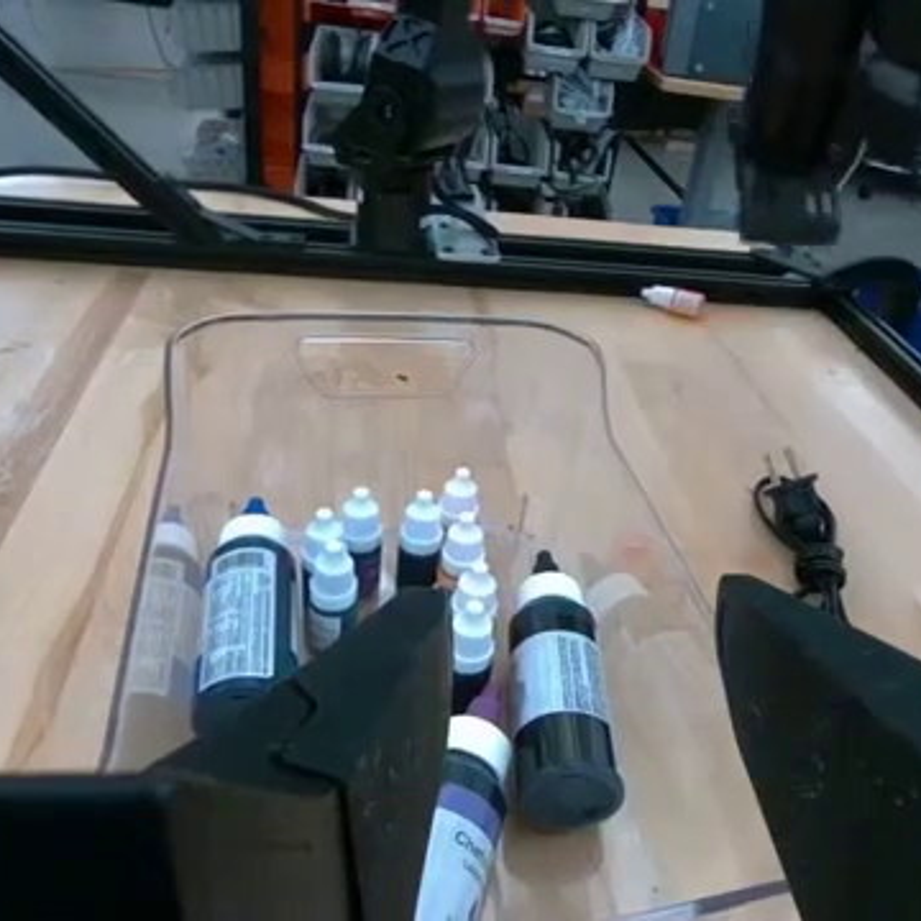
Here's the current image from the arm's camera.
Compared with the white cap seen at 420,520, is the dark food coloring bottle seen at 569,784 on the right or the left in the picture?
A. right
B. left
A.
On screen, is the dark food coloring bottle positioned down or up compared with the white cap seen at 420,520?
A. down
B. up
A.
